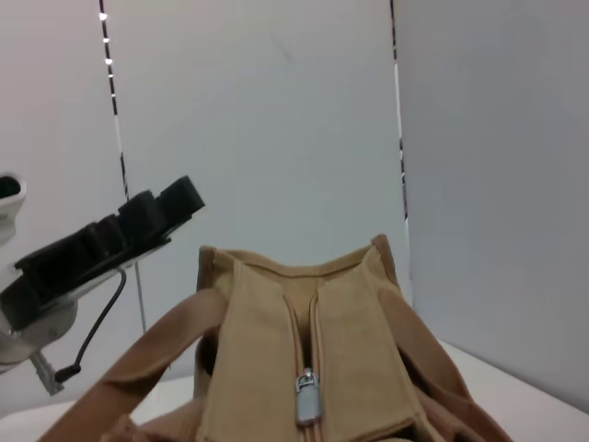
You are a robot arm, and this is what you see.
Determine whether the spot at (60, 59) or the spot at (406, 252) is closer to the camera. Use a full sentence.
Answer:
For the spot at (60, 59) versus the spot at (406, 252), closer to the camera is the spot at (60, 59).
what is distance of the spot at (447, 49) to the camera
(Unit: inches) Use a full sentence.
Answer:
The camera sees the spot at (447, 49) at a depth of 28.7 inches.
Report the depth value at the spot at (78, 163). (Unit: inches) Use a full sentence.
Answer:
Relative to the camera, the spot at (78, 163) sits at a depth of 28.1 inches.
